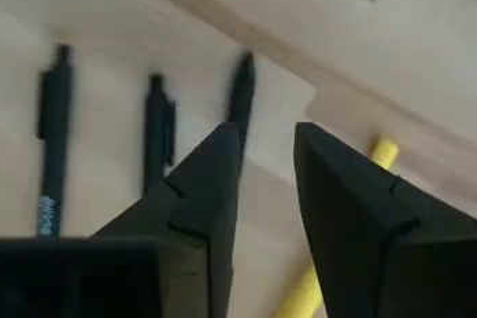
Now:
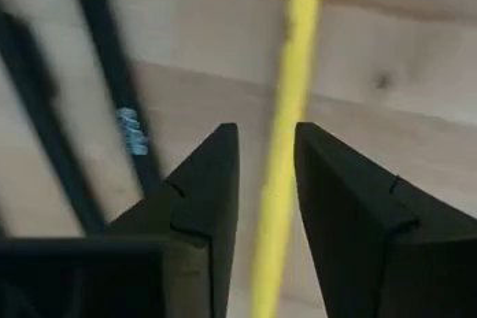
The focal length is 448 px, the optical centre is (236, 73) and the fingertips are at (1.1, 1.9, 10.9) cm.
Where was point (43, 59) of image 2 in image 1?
[174, 134]
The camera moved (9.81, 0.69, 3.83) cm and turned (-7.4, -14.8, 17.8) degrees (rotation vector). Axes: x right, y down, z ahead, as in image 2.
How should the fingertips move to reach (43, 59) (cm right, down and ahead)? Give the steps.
Match in image 1: (174, 134)
Lens distortion: small
Without the rotation = (174, 134) rotated by (7.4, 14.8, -17.8) degrees = (301, 74)
Parallax in x = 301 - 43 = 258 px
Pixels from centre = 301 - 236 = 65 px
Depth = (focal length × move right - pixels from centre × move ahead) / parallax = (448 × 9.81 - 65 × 3.83) / 258 = (4394.88 - 248.95) / 258 = 4145.93 / 258 = 16.1 cm
Right of the camera = (x - centre x) × depth / focal length = (43 - 236) × 16.1 / 448 = -6.9 cm
Down from the camera = (y - centre y) × depth / focal length = (59 - 73) × 16.1 / 448 = -0.5 cm
From the fingertips = (right, down, depth) - fingertips = (-6.9, -0.5, 16.1) - (1.1, 1.9, 10.9) = (-8.0, -2.4, 5.2) cm
If I closed now, would that point be between the fingertips? no
